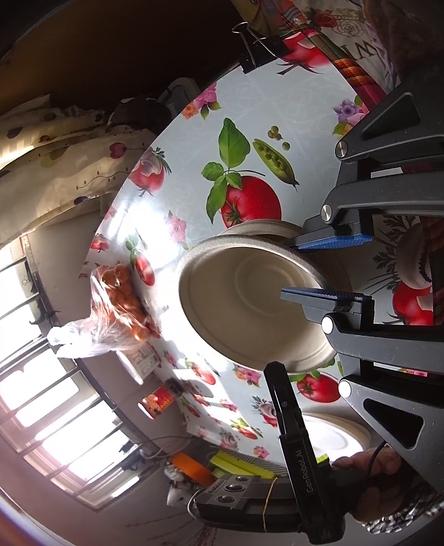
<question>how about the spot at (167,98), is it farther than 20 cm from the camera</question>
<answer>yes</answer>
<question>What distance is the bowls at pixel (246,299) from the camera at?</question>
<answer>19 cm</answer>
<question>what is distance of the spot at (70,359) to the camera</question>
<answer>52 cm</answer>
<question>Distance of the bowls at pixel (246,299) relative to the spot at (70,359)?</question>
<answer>72 cm</answer>
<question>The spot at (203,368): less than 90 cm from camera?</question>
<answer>yes</answer>
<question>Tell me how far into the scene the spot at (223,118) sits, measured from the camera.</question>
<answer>17 cm</answer>
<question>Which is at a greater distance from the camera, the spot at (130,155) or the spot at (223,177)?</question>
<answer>the spot at (130,155)</answer>
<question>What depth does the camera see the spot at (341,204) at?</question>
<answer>7 cm</answer>
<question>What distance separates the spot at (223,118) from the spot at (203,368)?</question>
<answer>42 cm</answer>
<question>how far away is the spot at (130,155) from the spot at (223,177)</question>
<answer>37 cm</answer>
